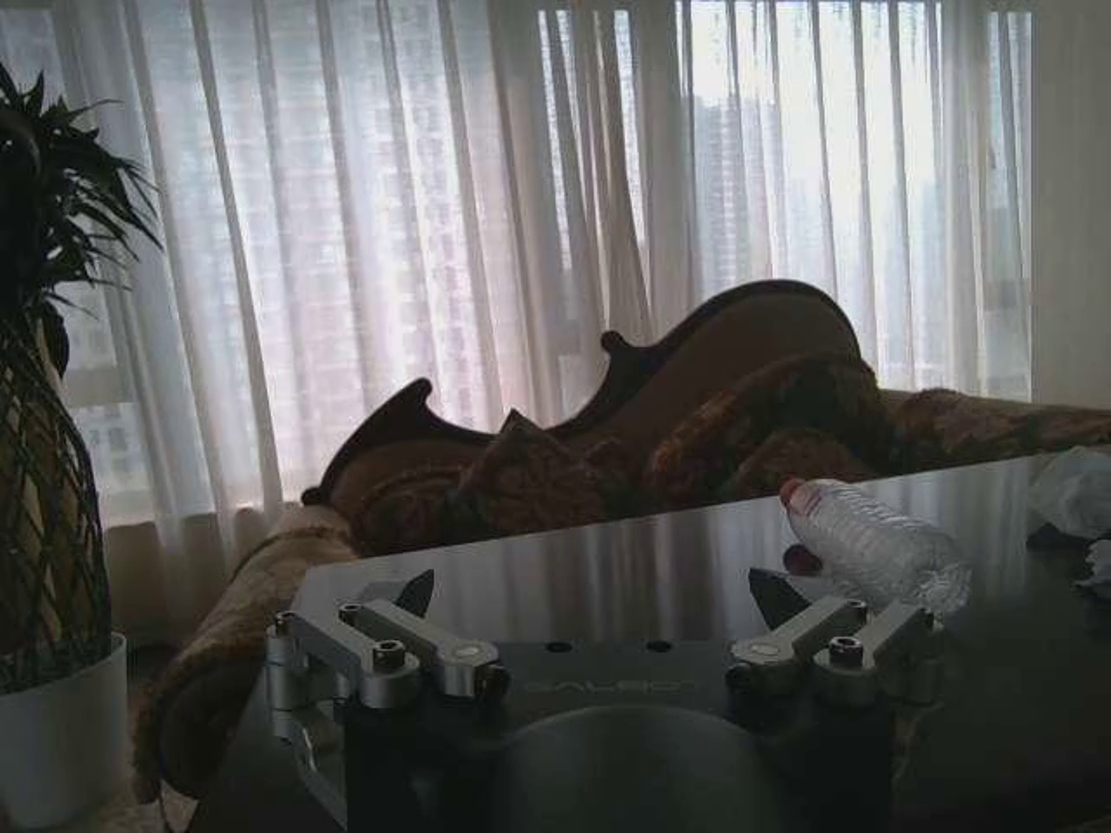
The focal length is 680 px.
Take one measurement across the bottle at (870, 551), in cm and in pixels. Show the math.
True size ≈ 14.8 cm
Endpoints: (787, 510), (966, 598)
Size in pixels = √((966 - 787)² + (598 - 510)²) = 199 px
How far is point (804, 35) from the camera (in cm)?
259.4
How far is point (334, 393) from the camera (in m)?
2.360
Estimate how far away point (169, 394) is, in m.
2.257
